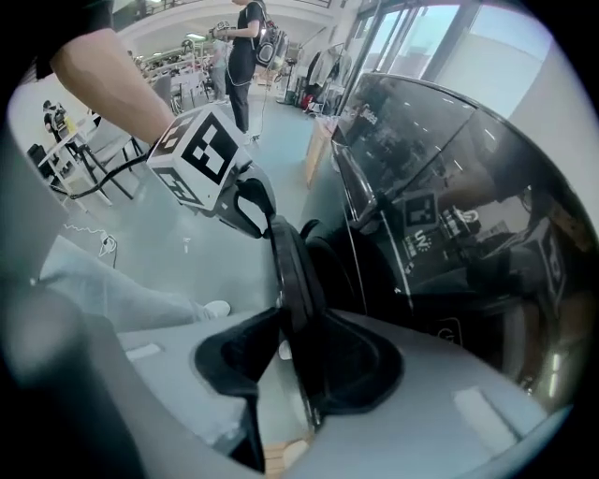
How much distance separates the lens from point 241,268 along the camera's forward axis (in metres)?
0.77

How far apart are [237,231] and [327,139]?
2.743 ft

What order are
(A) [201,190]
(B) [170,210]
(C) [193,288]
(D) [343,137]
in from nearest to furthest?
(A) [201,190]
(D) [343,137]
(C) [193,288]
(B) [170,210]

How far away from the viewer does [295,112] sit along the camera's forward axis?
7.579 feet

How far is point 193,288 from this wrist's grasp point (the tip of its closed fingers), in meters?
0.83

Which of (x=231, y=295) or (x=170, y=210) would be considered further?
(x=170, y=210)

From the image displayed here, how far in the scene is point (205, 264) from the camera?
726mm

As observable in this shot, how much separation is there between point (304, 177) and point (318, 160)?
1.116 ft

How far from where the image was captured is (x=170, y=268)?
65.4 cm

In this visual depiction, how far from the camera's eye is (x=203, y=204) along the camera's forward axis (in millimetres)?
133

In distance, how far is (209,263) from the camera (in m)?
0.74

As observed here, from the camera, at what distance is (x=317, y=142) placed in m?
0.93

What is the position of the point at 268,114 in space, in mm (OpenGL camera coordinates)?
(-589, 2199, -1989)

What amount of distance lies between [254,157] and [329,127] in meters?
0.79

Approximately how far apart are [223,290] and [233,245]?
27.4 cm

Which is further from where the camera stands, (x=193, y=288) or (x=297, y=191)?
(x=297, y=191)

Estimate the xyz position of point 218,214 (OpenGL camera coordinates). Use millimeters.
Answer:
(-112, 33, -174)

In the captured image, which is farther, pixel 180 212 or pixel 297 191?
pixel 297 191

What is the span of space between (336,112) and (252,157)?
7.012 ft

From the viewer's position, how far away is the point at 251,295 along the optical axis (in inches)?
28.22

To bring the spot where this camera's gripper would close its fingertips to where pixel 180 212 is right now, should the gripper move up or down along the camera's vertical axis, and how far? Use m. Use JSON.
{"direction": "up", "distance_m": 0.242}

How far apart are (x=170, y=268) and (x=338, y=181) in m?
0.98

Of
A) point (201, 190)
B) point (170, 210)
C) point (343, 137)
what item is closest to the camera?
point (201, 190)

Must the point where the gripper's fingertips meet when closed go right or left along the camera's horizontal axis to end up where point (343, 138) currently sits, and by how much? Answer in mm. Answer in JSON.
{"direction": "right", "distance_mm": 70}

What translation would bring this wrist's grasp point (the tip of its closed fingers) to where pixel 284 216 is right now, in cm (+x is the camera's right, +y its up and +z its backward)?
(-11.3, 21.7, -90.8)

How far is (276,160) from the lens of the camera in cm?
132.0

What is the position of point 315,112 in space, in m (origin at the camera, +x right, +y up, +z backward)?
(0.276, 2.454, -2.202)
